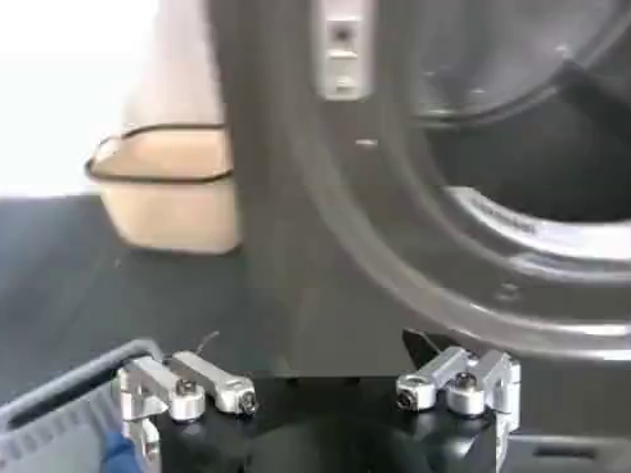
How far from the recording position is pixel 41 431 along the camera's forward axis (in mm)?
451

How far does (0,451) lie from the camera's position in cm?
43.2

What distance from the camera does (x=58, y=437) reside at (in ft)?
1.52

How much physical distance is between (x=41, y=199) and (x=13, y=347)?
0.71m

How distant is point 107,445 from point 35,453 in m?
0.07

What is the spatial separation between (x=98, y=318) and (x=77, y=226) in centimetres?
44.8

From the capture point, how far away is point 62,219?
1.25 meters

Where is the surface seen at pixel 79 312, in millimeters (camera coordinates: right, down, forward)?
(-521, 168, 905)

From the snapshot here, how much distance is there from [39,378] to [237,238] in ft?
1.58

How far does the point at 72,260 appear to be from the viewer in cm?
107.3

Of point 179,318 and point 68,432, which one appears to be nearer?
point 68,432

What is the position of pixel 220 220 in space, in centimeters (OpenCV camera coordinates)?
(-21.6, -3.6, 95.2)

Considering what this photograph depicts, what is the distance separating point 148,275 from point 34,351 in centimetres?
28.3

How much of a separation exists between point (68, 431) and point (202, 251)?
59.3 centimetres

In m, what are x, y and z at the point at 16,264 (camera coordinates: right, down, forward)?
(-0.784, 0.072, 1.068)

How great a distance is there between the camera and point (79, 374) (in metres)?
0.46

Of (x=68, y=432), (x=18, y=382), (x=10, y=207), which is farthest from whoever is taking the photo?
(x=10, y=207)

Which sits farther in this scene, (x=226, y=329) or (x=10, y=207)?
(x=10, y=207)

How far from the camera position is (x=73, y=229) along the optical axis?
1.20 meters

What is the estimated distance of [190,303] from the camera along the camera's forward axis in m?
0.92

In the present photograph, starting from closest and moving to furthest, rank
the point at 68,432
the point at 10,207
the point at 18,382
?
the point at 68,432, the point at 18,382, the point at 10,207

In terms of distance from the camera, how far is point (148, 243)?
1.05 meters

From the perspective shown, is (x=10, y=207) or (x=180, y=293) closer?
(x=180, y=293)
